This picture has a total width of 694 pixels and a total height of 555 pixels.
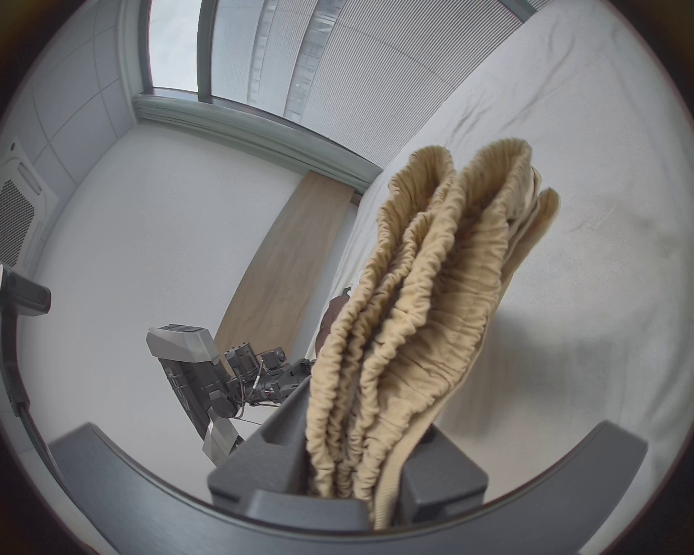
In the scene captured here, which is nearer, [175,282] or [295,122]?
[175,282]

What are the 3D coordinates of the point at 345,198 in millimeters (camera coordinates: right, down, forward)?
(-8, -592, 1335)

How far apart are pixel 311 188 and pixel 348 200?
288 millimetres

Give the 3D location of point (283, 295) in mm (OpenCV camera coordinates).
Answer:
(-341, 94, 1002)

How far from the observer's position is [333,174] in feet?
4.228

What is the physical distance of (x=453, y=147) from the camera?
0.428 m

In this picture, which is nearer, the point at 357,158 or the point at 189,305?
the point at 189,305

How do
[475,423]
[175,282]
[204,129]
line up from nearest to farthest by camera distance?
[475,423] < [175,282] < [204,129]

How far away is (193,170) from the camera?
1019 mm

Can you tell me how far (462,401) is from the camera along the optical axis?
0.191 meters

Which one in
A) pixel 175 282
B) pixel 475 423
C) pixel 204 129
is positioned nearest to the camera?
pixel 475 423

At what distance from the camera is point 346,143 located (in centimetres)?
117.2

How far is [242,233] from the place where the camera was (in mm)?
1061

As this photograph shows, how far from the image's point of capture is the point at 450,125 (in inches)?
19.51

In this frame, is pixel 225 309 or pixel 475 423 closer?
pixel 475 423

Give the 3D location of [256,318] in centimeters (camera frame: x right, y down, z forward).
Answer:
(-47.1, 21.0, 92.5)

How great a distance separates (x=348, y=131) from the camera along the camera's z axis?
1085 mm

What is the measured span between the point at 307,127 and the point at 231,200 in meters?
0.757

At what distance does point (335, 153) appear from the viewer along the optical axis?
1134 millimetres

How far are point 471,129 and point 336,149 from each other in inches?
38.44

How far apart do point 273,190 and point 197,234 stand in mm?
598

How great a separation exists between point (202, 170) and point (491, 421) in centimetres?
178.4

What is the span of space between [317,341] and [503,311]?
0.608 meters
